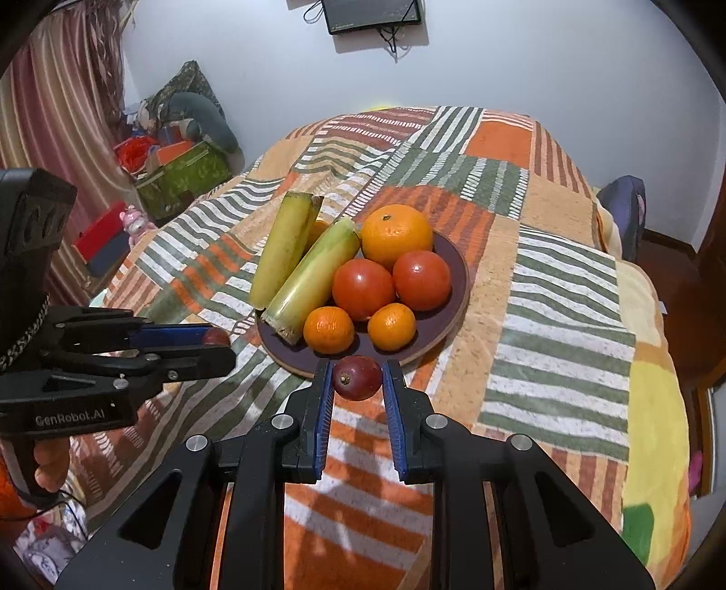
How far off is point [411, 298] from the plate at [458, 290]? I need it in millimeters. Format: JSON
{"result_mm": 41}
How far off is point [348, 439] from point [314, 258]? I need it in millimeters. Format: JSON
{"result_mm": 136}
How far off is point [578, 281] from point [301, 183]? I need it in millimeters. Format: JSON
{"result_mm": 415}
How far off is point [186, 305] from point [396, 517]? I need it in millimeters. Format: JSON
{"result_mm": 302}
As seen in the photo, which lies farther from the camera: point [314, 258] or point [396, 517]? Format: JSON
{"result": "point [314, 258]"}
How much farther than point [578, 281] is point [301, 183] from the camera? I need it in millimeters. Format: JSON
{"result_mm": 226}
depth of the plate at [458, 290]
I need it in millimeters. Format: JSON
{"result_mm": 207}
